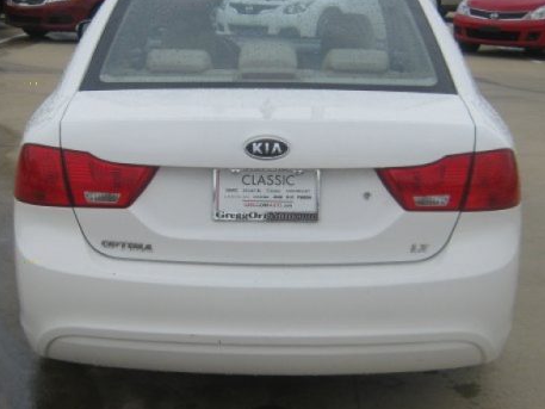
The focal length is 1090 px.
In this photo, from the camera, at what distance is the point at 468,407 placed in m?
4.38

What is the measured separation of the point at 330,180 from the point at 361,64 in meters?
0.79

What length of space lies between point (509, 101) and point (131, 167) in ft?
31.7

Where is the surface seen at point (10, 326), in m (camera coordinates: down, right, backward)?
(0.57, -1.23, -5.10)

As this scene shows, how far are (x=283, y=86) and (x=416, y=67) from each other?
597 mm

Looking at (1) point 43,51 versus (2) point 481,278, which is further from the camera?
(1) point 43,51

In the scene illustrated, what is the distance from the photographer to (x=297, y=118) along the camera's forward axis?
142 inches

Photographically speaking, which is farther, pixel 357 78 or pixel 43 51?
pixel 43 51

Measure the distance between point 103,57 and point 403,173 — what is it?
1340 millimetres

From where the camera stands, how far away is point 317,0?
4.58 m

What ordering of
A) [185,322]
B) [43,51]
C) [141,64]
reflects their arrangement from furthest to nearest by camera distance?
1. [43,51]
2. [141,64]
3. [185,322]

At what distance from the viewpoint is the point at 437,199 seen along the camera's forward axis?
367cm

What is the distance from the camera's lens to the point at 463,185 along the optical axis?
3.69 meters

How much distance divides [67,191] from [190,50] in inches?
35.7

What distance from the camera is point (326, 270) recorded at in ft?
11.9

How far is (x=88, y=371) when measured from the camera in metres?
4.66

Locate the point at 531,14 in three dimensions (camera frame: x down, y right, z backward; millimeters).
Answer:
(-3036, 4142, -17500)

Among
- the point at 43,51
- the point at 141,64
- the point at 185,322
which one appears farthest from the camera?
the point at 43,51

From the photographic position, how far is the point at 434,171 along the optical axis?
3659mm

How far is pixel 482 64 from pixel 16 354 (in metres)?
13.0

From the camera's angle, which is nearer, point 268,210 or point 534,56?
point 268,210

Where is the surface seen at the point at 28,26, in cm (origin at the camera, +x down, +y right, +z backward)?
(-298, -410, -1824)

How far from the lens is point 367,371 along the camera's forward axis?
3733 millimetres
